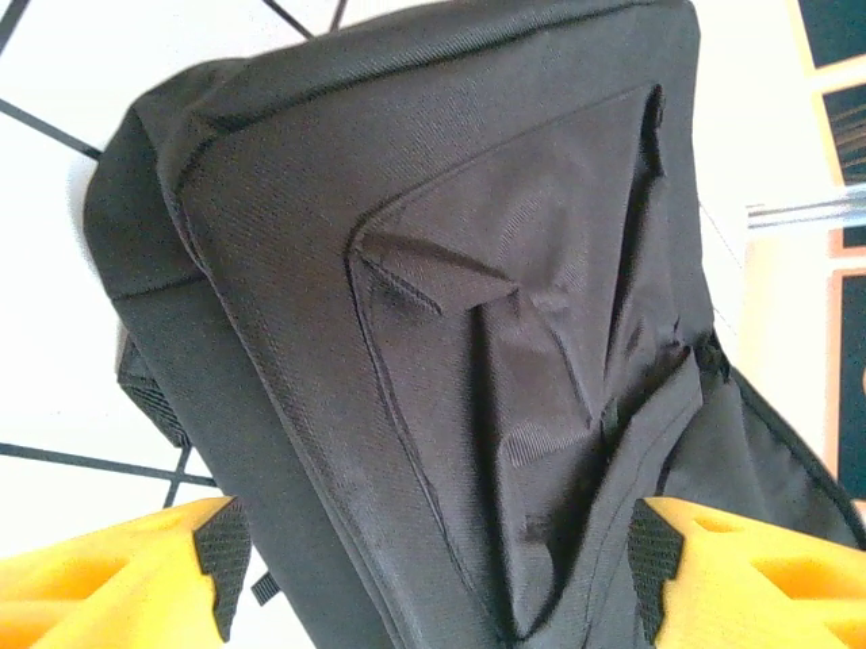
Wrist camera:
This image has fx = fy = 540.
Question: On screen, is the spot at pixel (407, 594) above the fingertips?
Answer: No.

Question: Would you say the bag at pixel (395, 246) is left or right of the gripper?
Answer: Left.

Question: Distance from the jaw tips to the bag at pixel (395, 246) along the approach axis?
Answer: Around 7.0cm.

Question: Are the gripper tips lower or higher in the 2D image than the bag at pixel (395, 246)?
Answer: Lower.

